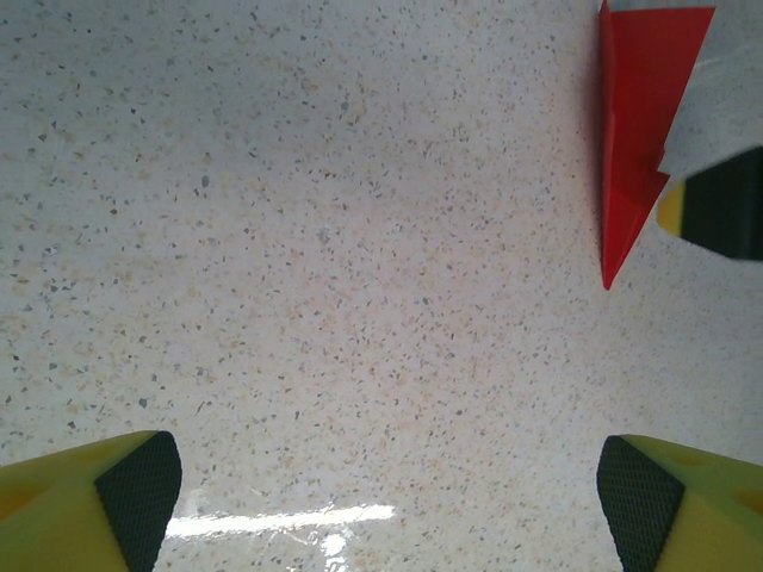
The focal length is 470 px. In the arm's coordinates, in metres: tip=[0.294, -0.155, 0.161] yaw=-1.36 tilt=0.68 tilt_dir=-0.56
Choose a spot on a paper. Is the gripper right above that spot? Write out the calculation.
Paper: pixel (631, 119)
Where the gripper would land: (237, 355)
Gap right in the picture ~ 0.273 m
Gap up in the picture ~ 0.154 m
Picture right, in the arm's axes = (cos(yaw), sin(yaw)) = (cos(-1.36), sin(-1.36)) = (0.209, -0.978)
Picture up, in the arm's axes = (-sin(yaw), cos(yaw)) = (0.978, 0.209)
Move = gap right * picture right + gap up * picture up = 0.273 * (0.209, -0.978) + 0.154 * (0.978, 0.209) = (0.208, -0.235) m
Target = tip + move = (0.294, -0.155) + (0.208, -0.235) = (0.502, -0.390) m
Length of the move = sqrt(0.208**2 + (-0.235)**2) = 0.314 m
Lined up (within 0.02 m)? 0.314 >= 0.02, so no
